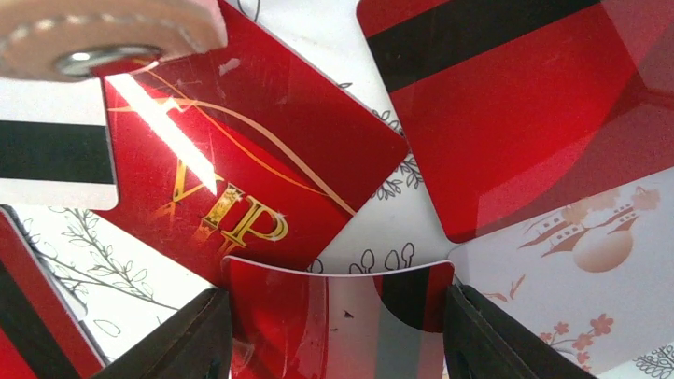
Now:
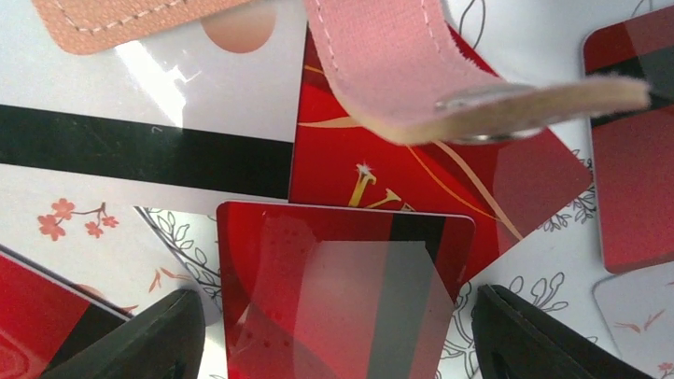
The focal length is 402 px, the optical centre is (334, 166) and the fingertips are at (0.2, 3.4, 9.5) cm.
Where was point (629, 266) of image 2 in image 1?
[470, 233]
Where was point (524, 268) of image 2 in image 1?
[369, 240]
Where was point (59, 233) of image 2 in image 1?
out of view
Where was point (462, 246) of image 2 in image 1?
[298, 226]
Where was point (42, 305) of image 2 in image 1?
out of view
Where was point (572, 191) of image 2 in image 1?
[393, 154]
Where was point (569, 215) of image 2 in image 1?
[400, 180]
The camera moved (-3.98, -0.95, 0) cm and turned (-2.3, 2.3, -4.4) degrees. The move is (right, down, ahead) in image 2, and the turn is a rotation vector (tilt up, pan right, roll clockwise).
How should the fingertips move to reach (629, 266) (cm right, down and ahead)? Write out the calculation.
Match in image 1: (470, 233)
Lens distortion: small
With the camera's turn undone = (470, 233) rotated by (2.3, -2.3, 4.4) degrees = (447, 225)
Parallax in x = 447 − 629 = -182 px
Pixels from centre = 447 − 334 = 113 px
Depth = (focal length × move right − pixels from centre × move ahead) / parallax = (402 × (-3.98) − 113 × 0) / (-182) = (-1599.96 − 0) / (-182) = -1599.96 / (-182) = 8.8 cm
Right of the camera ≈ 6.6 cm
Down from the camera ≈ 2.2 cm
Offset = (right, down, depth) − fingertips = (6.6, 2.2, 8.8) − (0.2, 3.4, 9.5) = (6.4, -1.2, -0.7) cm
Would closing now pinch that exact spot? no
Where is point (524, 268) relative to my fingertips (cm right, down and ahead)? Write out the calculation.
Match in image 1: (369, 240)
Lens distortion: small
With the camera's turn undone = (369, 240) rotated by (2.3, -2.3, 4.4) degrees = (348, 225)
Parallax in x = 348 − 524 = -176 px
Pixels from centre = 348 − 334 = 14 px
Depth = (focal length × move right − pixels from centre × move ahead) / parallax = (402 × (-3.98) − 14 × 0) / (-176) = (-1599.96 − 0) / (-176) = -1599.96 / (-176) = 9.1 cm
Right of the camera = (x − centre x) × depth / focal length = (524 − 334) × 9.1 / 402 = 4.3 cm
Down from the camera = (y − centre y) × depth / focal length = (268 − 166) × 9.1 / 402 = 2.3 cm
Offset = (right, down, depth) − fingertips = (4.3, 2.3, 9.1) − (0.2, 3.4, 9.5) = (4.1, -1.1, -0.4) cm
Would closing now pinch that exact spot? maybe
